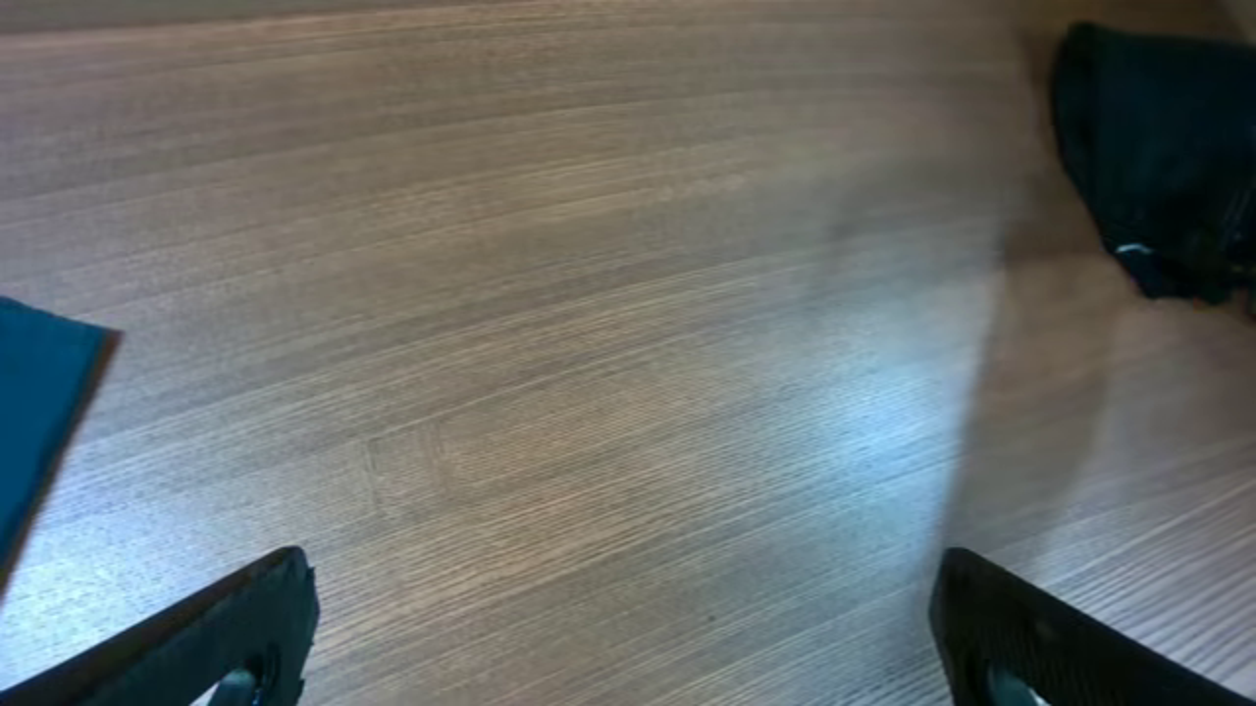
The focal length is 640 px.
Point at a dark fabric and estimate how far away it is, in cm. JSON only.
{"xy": [1152, 95], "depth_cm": 52.9}
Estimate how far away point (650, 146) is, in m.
0.45
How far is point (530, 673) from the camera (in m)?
0.33
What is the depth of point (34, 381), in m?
0.30
